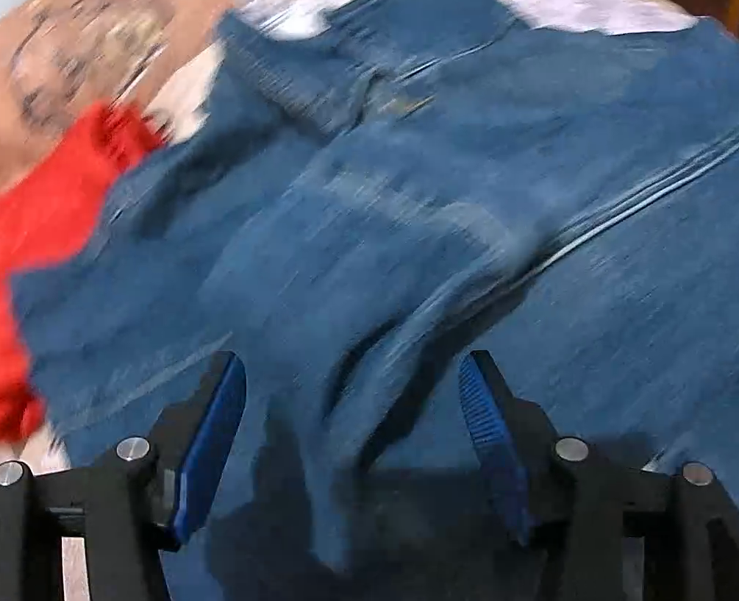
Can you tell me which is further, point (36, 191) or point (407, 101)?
point (36, 191)

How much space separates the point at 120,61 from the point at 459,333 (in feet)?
1.642

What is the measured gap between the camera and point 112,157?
268 millimetres

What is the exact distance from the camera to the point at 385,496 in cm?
13.6

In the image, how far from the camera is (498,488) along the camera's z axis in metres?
0.081

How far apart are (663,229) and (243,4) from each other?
40.6cm

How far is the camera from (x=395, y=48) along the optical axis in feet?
0.785

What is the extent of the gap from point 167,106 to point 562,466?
431mm

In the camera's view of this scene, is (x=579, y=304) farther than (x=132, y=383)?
No

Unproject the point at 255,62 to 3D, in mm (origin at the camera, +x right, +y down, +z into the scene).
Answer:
(-61, -127, 213)

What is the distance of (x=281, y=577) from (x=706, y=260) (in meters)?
0.202

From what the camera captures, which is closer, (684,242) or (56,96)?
(684,242)

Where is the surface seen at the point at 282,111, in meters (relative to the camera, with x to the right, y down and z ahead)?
(-0.046, -0.099, 0.219)

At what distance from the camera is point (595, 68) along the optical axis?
8.53 inches

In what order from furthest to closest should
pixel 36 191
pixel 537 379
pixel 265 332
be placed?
pixel 36 191 → pixel 265 332 → pixel 537 379

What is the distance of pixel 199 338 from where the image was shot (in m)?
0.185

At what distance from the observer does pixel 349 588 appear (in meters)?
0.122

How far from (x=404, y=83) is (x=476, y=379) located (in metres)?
0.188

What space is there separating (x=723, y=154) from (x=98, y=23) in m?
0.625

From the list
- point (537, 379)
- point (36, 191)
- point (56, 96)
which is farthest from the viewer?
point (56, 96)

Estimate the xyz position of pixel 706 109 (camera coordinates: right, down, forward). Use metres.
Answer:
(0.204, -0.106, 0.195)

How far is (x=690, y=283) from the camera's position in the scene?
14.8cm

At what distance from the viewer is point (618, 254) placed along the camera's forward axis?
162 mm
